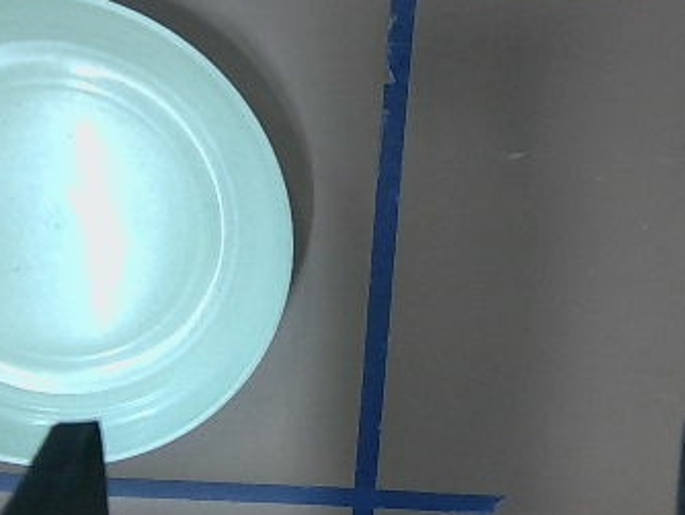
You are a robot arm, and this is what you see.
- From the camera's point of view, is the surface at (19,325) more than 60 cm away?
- no
